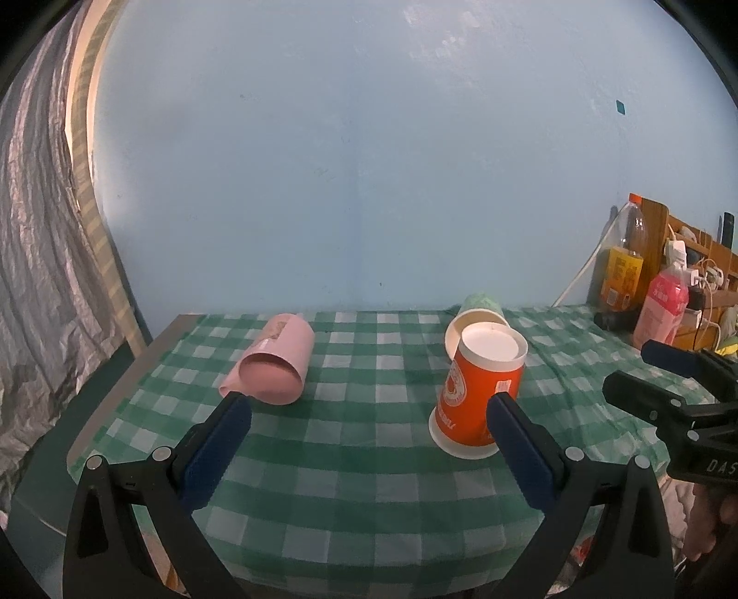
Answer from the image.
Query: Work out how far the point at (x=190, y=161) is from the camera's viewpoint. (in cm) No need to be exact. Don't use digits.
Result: Thirty-six centimetres.
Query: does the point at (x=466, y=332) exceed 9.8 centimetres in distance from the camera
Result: Yep.
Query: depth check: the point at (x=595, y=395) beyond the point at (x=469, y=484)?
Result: Yep.
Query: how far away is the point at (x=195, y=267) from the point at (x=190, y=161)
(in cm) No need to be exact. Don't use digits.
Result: Twenty centimetres.
